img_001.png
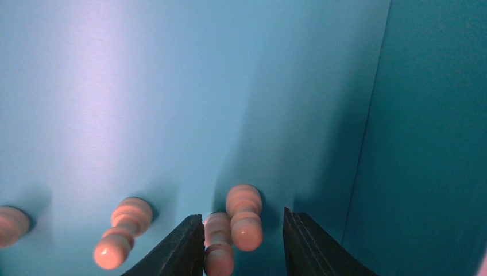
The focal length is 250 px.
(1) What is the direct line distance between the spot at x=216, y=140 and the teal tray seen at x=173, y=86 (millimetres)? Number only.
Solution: 27
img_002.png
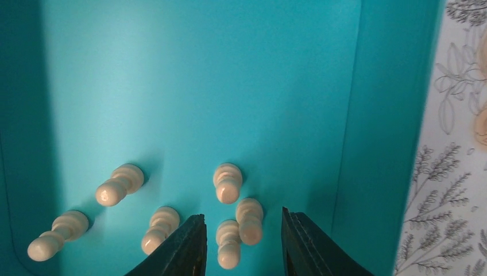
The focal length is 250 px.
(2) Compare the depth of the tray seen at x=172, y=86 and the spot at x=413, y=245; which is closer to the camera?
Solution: tray seen at x=172, y=86
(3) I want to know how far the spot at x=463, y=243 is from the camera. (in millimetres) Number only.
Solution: 155
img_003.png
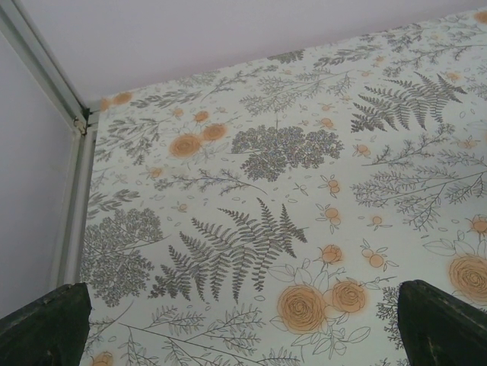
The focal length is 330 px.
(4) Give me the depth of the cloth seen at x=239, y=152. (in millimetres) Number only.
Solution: 395
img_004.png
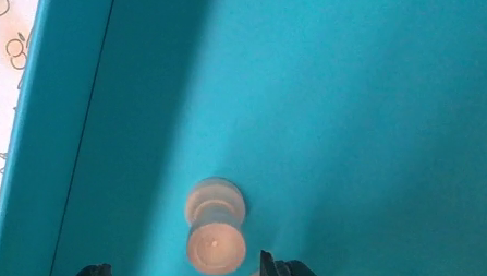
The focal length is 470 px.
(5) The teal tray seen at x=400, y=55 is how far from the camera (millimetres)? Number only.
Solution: 133
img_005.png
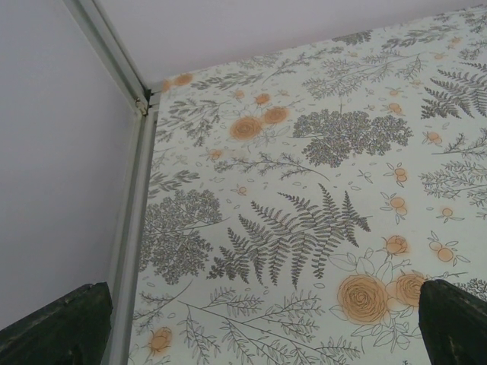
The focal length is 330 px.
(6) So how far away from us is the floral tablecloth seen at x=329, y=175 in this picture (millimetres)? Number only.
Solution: 341
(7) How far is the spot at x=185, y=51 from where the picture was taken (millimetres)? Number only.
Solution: 498
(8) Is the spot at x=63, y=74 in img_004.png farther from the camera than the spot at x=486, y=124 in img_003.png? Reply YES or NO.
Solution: NO.
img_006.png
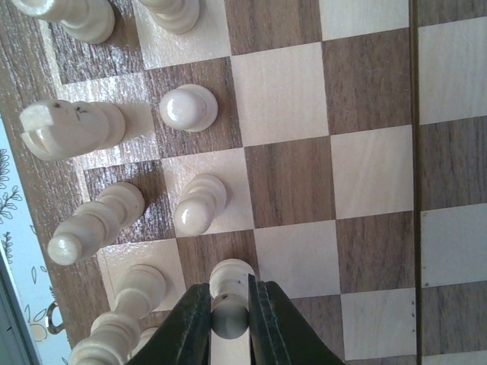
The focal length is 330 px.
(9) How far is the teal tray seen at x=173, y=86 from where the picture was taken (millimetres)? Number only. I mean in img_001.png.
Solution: 93
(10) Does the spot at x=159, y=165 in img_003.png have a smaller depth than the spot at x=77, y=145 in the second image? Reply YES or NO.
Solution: NO.
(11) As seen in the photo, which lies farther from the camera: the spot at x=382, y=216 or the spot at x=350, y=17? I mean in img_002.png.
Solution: spot at x=350, y=17
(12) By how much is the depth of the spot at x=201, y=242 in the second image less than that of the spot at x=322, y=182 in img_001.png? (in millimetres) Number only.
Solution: 23
